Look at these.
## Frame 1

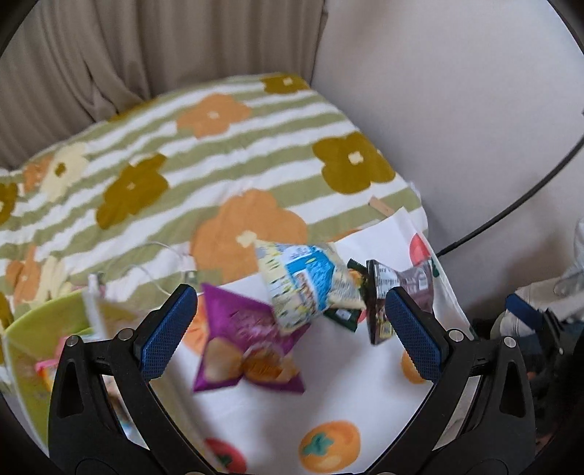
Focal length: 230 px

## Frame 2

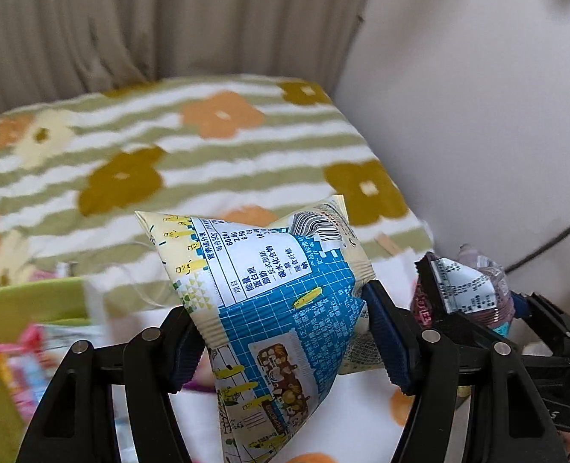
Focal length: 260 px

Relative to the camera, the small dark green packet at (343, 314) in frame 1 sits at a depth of 12 inches.
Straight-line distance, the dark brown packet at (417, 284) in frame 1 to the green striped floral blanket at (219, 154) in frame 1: 28 inches.
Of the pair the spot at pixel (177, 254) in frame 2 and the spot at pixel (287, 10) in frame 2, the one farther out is the spot at pixel (287, 10) in frame 2.
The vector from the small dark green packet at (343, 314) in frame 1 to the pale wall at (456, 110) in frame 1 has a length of 29 inches.
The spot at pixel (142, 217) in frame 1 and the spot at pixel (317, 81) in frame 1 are 47 inches apart.
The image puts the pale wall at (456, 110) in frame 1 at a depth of 20 inches.
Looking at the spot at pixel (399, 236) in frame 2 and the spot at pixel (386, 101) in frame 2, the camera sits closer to the spot at pixel (399, 236) in frame 2.
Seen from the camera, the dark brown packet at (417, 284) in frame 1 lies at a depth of 12 inches.
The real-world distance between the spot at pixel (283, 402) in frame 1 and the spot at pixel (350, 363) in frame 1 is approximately 5 inches.
